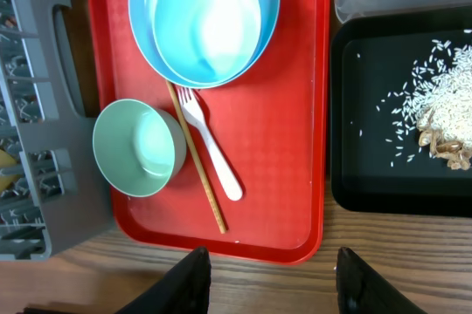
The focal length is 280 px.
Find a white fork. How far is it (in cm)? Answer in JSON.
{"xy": [192, 112], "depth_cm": 35.0}
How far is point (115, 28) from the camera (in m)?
0.367
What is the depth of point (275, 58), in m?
0.320
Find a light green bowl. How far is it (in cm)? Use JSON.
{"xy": [138, 135], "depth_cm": 38.1}
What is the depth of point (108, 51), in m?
0.373
